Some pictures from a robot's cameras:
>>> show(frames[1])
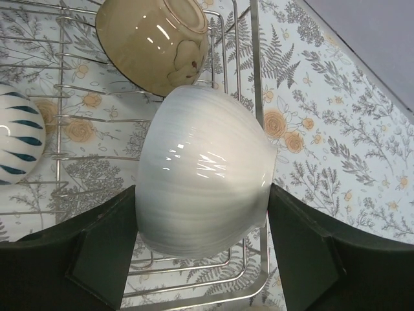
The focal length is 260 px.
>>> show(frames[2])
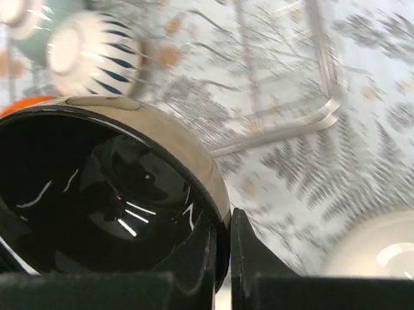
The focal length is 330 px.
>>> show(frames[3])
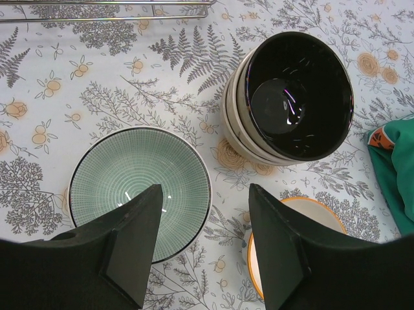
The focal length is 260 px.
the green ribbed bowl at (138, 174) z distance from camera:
25.2 cm
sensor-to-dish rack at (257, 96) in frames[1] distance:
23.6 cm
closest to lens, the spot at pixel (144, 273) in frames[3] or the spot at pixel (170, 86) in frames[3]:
the spot at pixel (144, 273) in frames[3]
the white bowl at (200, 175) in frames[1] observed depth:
12.2 cm
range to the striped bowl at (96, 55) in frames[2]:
34.1 cm
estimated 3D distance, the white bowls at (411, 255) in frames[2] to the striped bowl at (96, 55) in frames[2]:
33.9 cm
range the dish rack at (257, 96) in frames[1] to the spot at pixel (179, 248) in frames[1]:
16.0 cm
